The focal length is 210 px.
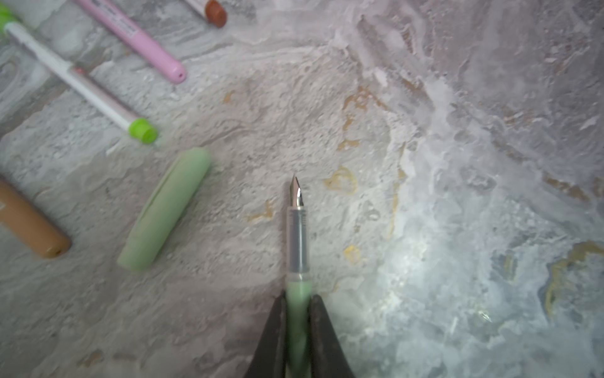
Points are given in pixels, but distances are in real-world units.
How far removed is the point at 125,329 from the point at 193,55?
0.136 meters

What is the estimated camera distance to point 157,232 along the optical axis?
96 mm

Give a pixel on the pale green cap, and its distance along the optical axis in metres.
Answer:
(165, 209), 0.097 metres

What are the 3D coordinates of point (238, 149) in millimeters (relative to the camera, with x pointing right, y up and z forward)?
(-32, 18, 113)

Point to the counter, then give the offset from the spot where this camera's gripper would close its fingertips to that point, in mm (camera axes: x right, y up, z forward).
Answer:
[458,164], offset (84, 61, 17)

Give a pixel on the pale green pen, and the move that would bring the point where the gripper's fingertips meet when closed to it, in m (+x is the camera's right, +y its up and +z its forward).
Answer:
(297, 235), offset (0.000, 0.029, 0.006)

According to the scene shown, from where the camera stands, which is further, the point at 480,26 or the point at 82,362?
the point at 480,26

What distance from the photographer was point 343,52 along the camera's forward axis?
0.403ft

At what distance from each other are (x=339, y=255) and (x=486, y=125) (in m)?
0.104

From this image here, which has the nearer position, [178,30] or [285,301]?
[285,301]

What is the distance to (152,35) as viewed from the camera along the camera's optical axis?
0.409 feet

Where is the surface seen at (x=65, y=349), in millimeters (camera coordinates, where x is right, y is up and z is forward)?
(-106, -70, 96)

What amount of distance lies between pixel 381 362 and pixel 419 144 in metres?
0.100

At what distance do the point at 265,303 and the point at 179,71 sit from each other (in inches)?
4.70

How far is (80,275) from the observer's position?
10.2 cm

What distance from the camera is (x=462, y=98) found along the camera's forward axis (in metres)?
0.118

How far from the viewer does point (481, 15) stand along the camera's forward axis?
0.127 meters

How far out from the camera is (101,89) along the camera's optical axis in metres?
0.108

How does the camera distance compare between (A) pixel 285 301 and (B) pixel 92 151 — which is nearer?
(A) pixel 285 301

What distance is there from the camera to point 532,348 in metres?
0.096
